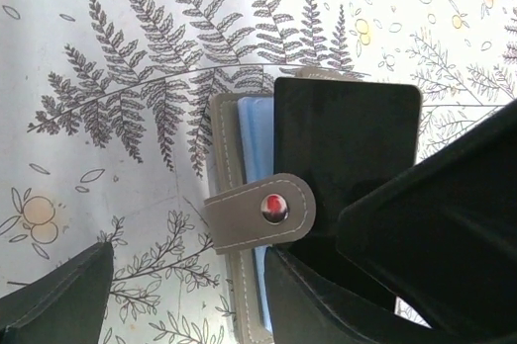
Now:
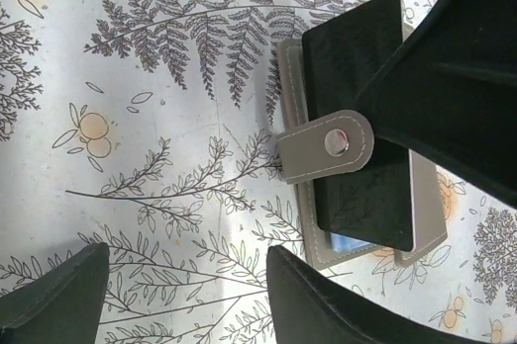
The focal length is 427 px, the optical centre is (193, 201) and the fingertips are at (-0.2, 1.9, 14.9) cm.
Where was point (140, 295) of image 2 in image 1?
out of view
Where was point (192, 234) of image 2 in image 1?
[149, 317]
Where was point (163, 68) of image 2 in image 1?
[117, 142]
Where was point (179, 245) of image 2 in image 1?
[135, 329]
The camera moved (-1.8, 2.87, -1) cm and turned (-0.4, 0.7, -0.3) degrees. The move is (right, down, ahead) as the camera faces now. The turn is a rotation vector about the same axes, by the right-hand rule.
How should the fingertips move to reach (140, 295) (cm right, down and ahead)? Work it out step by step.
In image 1: out of view, so can't triangulate
Estimated depth ≈ 15.8 cm
Right of the camera = (x - centre x) × depth / focal length = (140 - 193) × 15.8 / 427 = -2.0 cm
Down from the camera = (y - centre y) × depth / focal length = (295 - 201) × 15.8 / 427 = 3.5 cm
From the fingertips = (right, down, depth) - fingertips = (-2.0, 3.5, 15.8) - (-0.2, 1.9, 14.9) = (-1.8, 1.6, 0.9) cm
Would the fingertips close on that exact spot? maybe
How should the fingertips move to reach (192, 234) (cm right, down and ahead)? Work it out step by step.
In image 1: (149, 317)
Lens distortion: small
Corrected for the turn = (149, 317) rotated by (0.4, -0.7, 0.3) degrees = (143, 314)
Disparity in y = 314 - 234 = 80 px
Pixels from centre = 314 - 201 = 113 px
Depth = (focal length × move down - pixels from centre × move ahead) / disparity = (427 × 2.87 - 113 × (-1)) / 80 = (1225.49 - (-113)) / 80 = 1338.49 / 80 = 16.7 cm
Right of the camera = (x - centre x) × depth / focal length = (192 - 193) × 16.7 / 427 = 0.0 cm
Down from the camera = (y - centre y) × depth / focal length = (234 - 201) × 16.7 / 427 = 1.3 cm
From the fingertips = (right, down, depth) - fingertips = (0.0, 1.3, 16.7) - (-0.2, 1.9, 14.9) = (0.2, -0.6, 1.8) cm
Would the fingertips close on that exact spot? no
